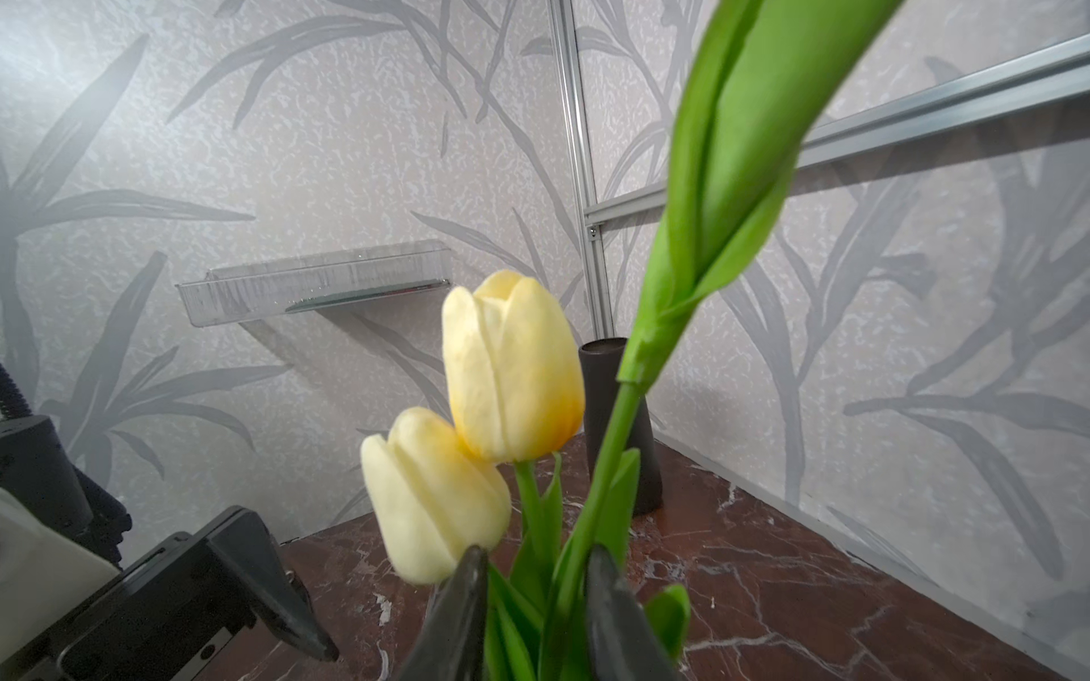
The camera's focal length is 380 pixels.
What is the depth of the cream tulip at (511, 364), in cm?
9.0
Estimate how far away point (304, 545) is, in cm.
58.2
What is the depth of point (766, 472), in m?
0.531
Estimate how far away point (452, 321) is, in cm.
9.4
